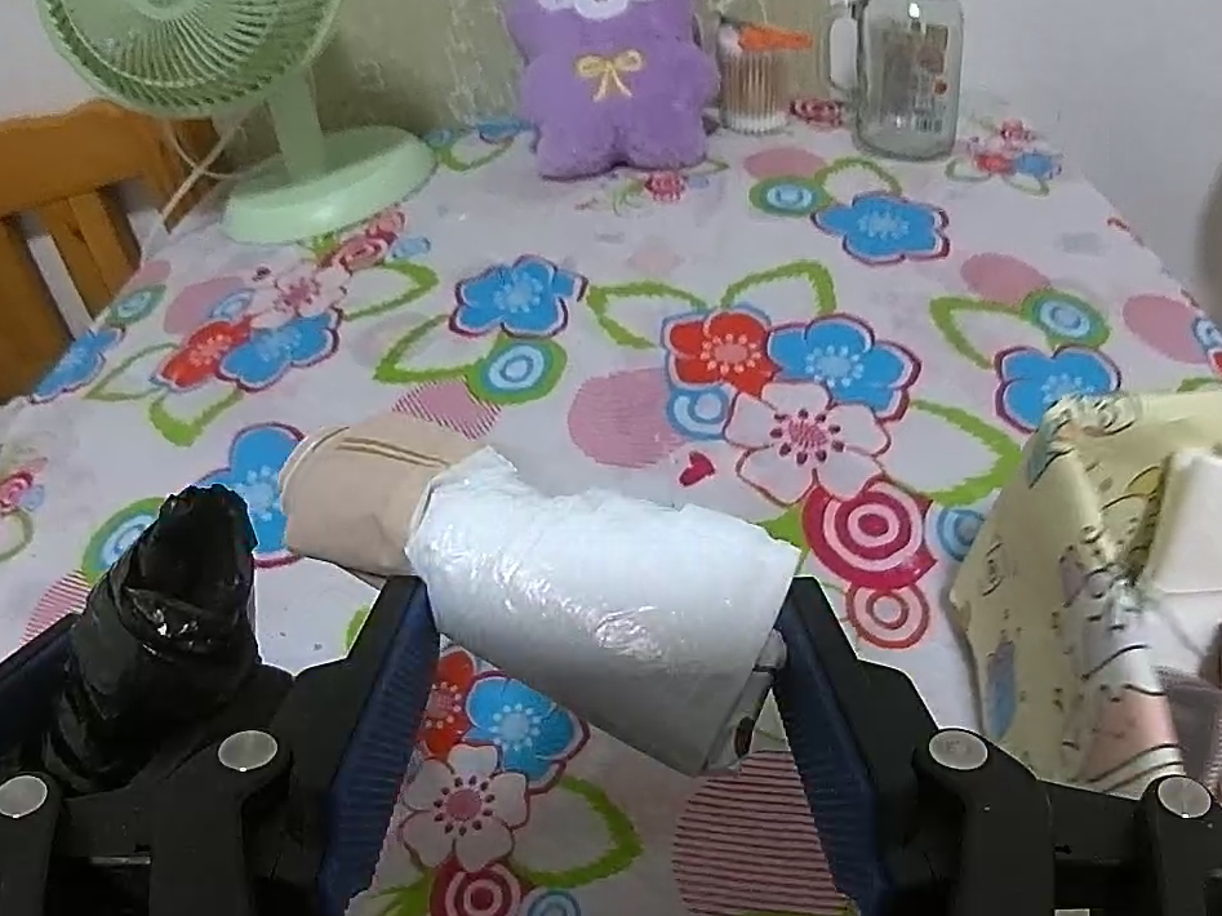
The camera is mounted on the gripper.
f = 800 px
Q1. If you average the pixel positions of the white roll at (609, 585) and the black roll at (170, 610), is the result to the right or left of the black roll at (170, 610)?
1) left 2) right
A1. 2) right

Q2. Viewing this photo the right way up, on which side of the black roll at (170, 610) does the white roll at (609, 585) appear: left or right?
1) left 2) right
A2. 2) right

